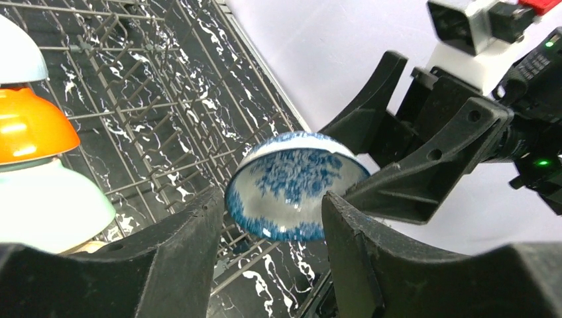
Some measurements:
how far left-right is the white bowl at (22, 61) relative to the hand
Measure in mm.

239 millimeters to the left.

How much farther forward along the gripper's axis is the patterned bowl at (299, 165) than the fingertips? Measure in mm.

About 59 millimeters.

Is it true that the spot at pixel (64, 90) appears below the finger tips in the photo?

No.

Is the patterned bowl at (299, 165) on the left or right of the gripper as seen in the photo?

Right.

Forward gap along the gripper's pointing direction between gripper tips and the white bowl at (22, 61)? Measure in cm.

About 16.3 centimeters.

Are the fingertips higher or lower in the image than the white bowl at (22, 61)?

Lower.

